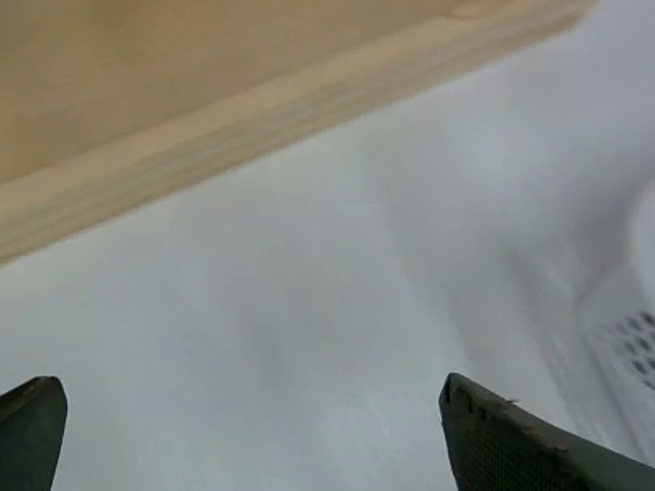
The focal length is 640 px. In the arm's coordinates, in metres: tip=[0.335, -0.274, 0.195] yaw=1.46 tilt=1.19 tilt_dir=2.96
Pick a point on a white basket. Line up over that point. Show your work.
White basket: pixel (647, 299)
Going straight down, the gripper lands at: (191, 459)
Offset right in the image ≈ 0.186 m
Offset up in the image ≈ 0.060 m
Image right, in the arm's axes = (cos(yaw), sin(yaw)) = (cos(1.46), sin(1.46)) = (0.111, 0.994)
Image up, in the arm's axes = (-sin(yaw), cos(yaw)) = (-0.994, 0.111)
Move = offset right × image right + offset up × image up = 0.186 × (0.111, 0.994) + 0.060 × (-0.994, 0.111) = (-0.039, 0.192) m
Goal = tip + move = (0.335, -0.274) + (-0.039, 0.192) = (0.296, -0.082) m
Length of the move = √((-0.039)² + 0.192²) = 0.196 m
Already lined up (within 0.02 m)? 0.196 ≥ 0.02, so no
